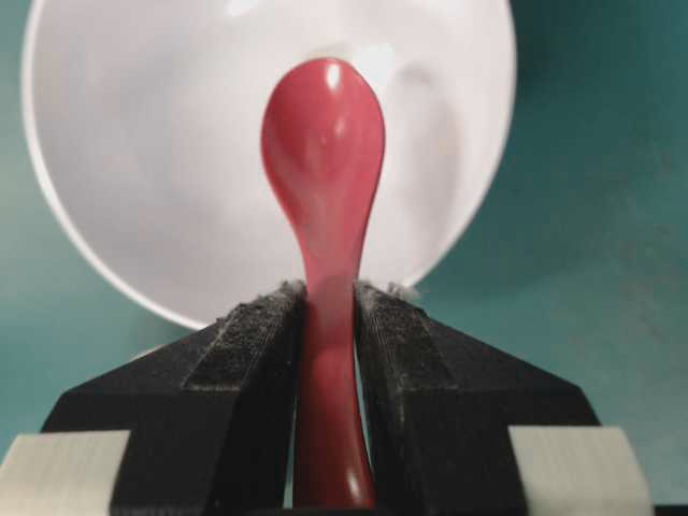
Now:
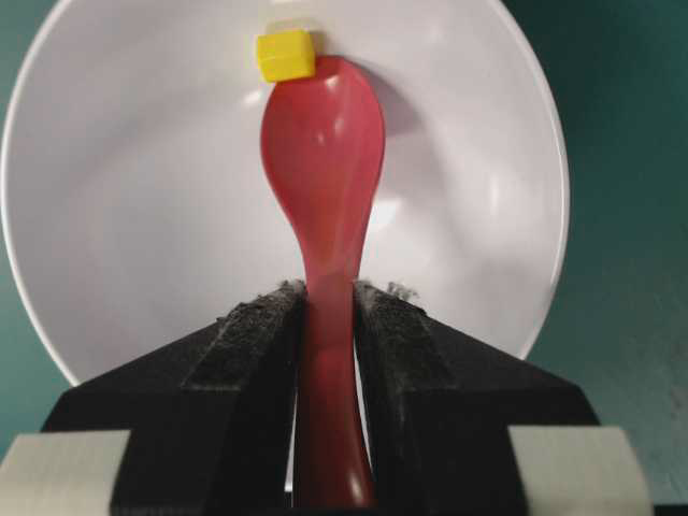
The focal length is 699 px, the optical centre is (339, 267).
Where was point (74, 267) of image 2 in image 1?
[75, 110]
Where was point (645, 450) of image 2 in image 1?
[597, 294]
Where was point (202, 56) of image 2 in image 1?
out of view
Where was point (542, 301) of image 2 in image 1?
[489, 122]
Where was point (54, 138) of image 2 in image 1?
out of view
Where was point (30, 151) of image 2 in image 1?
out of view
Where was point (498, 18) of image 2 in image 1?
out of view
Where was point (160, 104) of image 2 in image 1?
out of view
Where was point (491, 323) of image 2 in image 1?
[448, 153]
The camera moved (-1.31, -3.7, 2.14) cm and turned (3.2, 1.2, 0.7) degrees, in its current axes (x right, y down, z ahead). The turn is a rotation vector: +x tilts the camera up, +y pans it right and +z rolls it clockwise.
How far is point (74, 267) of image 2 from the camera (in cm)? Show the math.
Match in image 1: (75, 110)
Lens distortion: small
Corrected for the turn = (75, 110) rotated by (-3.2, -1.2, -0.7) degrees = (59, 153)
Parallax in y = 153 - 267 = -114 px
Pixels from centre = 153 - 267 = -114 px
Depth = (focal length * move down - pixels from centre * move ahead) / parallax = (699 * (-3.7) - (-114) * 2.14) / (-114) = (-2586.3 - (-243.96)) / (-114) = -2342.34 / (-114) = 20.5 cm
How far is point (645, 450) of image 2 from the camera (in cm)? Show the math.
Match in image 1: (597, 294)
Lens distortion: small
Corrected for the turn = (597, 294) rotated by (-3.2, -1.2, -0.7) degrees = (582, 330)
Parallax in y = 330 - 450 = -120 px
Pixels from centre = 330 - 267 = 63 px
Depth = (focal length * move down - pixels from centre * move ahead) / parallax = (699 * (-3.7) - 63 * 2.14) / (-120) = (-2586.3 - 134.82) / (-120) = -2721.12 / (-120) = 22.7 cm
